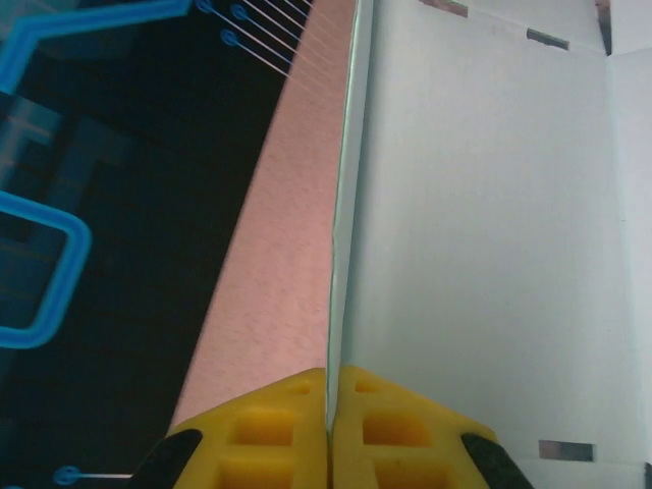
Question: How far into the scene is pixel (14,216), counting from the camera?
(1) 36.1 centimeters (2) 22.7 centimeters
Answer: 1

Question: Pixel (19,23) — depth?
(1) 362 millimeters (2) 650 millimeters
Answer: 1

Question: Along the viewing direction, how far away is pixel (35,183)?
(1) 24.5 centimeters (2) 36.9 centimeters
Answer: 2

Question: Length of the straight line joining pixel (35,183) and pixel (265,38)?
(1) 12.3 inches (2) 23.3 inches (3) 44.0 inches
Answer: 1

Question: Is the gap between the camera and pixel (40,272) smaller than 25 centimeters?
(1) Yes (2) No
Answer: 2

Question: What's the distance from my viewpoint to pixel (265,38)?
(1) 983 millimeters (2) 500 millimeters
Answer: 2

